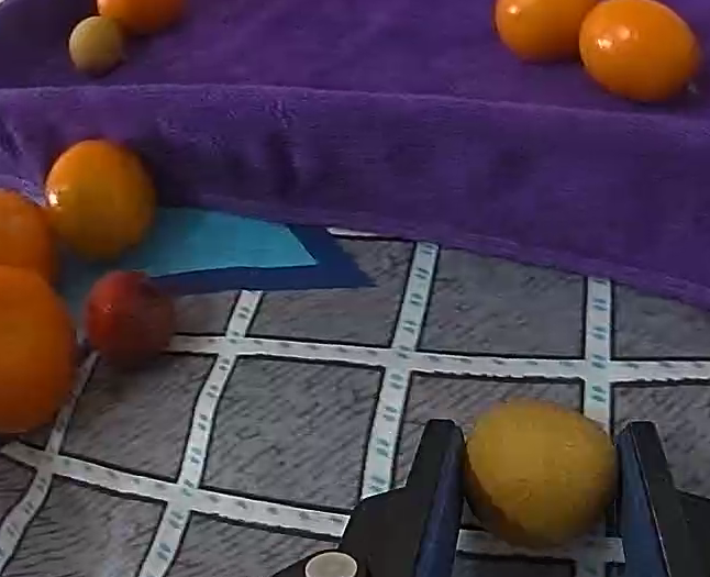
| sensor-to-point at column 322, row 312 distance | 0.16 meters |
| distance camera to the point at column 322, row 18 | 0.25 meters |
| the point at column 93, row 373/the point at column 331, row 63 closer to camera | The point at column 93, row 373 |
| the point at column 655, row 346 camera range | 0.13 meters |
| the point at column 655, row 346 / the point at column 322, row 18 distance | 0.18 meters |
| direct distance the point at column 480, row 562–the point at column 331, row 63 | 0.17 meters |
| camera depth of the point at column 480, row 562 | 0.11 meters |
